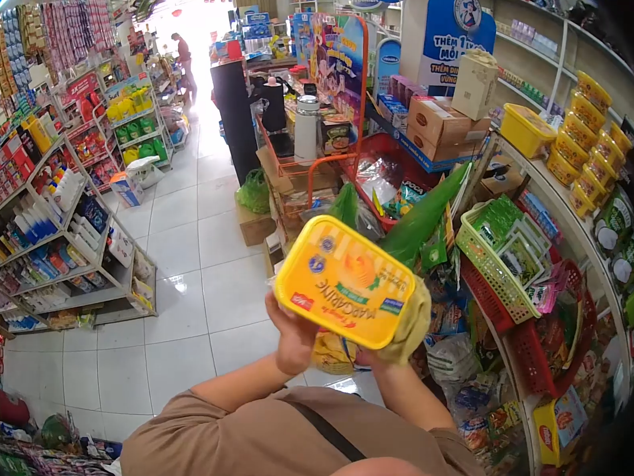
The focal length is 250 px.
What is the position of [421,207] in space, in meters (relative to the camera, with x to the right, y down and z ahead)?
(0.311, -0.085, 0.676)

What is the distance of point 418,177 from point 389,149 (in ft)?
0.711

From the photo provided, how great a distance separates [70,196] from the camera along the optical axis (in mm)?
737

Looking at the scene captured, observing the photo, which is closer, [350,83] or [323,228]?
[323,228]

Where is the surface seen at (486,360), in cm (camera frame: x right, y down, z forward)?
(68.6, 48.9, 71.5)

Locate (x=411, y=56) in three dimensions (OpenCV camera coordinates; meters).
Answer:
(0.327, -0.577, 0.598)

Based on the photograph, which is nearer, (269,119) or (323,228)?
(323,228)

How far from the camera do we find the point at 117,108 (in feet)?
5.863

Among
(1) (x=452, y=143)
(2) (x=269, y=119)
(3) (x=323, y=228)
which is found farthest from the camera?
(2) (x=269, y=119)

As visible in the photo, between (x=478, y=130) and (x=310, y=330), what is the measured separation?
2.562 feet

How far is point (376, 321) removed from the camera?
0.295 metres

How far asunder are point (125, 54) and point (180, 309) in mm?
2839

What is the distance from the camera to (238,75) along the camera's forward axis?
1265 mm

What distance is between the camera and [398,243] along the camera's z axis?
0.774 metres

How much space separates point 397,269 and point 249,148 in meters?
1.605

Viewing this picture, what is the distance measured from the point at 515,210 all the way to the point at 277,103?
3.213ft

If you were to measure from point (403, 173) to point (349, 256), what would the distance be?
0.825 metres

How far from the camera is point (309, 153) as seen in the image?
0.811 m

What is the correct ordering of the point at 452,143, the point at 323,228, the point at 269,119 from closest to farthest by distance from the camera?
the point at 323,228 < the point at 452,143 < the point at 269,119

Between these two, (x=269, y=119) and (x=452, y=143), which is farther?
(x=269, y=119)

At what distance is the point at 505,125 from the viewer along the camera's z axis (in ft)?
1.223

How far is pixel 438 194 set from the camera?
2.035 feet

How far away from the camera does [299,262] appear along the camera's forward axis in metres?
0.272
